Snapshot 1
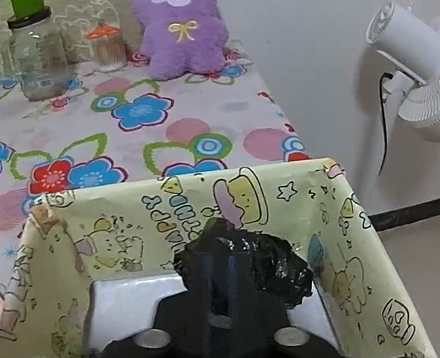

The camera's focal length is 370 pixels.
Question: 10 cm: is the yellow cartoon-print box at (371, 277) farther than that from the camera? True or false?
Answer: True.

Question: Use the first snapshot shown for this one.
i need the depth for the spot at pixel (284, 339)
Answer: Along the camera's viewing axis, the spot at pixel (284, 339) is 8 cm out.

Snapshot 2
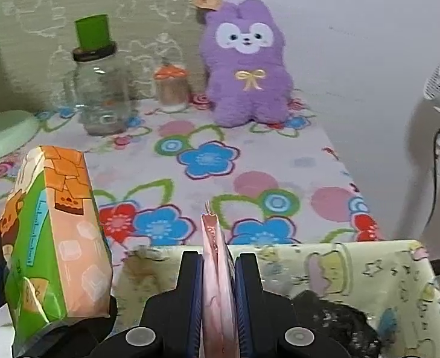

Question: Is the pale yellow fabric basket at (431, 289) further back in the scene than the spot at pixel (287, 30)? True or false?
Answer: False.

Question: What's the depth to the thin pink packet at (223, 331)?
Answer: The thin pink packet at (223, 331) appears at a camera distance of 10 cm.

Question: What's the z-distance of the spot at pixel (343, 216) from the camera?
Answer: The estimated depth of the spot at pixel (343, 216) from the camera is 39 cm.

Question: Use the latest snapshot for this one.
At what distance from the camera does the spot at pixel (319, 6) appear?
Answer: Relative to the camera, the spot at pixel (319, 6) sits at a depth of 60 cm.

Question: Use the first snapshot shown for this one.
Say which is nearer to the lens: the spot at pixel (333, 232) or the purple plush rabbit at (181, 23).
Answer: For the spot at pixel (333, 232) versus the purple plush rabbit at (181, 23), closer to the camera is the spot at pixel (333, 232).

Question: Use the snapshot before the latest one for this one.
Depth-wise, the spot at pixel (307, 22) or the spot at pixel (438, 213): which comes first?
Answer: Depth-wise, of the spot at pixel (307, 22) and the spot at pixel (438, 213), the nearer is the spot at pixel (307, 22).

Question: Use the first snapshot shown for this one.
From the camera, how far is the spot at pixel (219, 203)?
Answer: The spot at pixel (219, 203) appears at a camera distance of 23 cm.

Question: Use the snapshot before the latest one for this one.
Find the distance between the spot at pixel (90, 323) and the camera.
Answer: The range from the camera to the spot at pixel (90, 323) is 24 cm.

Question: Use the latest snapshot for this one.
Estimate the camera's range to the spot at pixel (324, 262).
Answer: The spot at pixel (324, 262) has a depth from the camera of 23 cm.

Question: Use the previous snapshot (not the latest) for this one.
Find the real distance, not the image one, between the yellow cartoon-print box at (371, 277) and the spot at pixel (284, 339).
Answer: In the real scene, the yellow cartoon-print box at (371, 277) and the spot at pixel (284, 339) are separated by 11 cm, point to point.

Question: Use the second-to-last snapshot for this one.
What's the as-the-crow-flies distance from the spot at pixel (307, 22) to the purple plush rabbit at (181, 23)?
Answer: Straight-line distance, the spot at pixel (307, 22) to the purple plush rabbit at (181, 23): 29 cm.

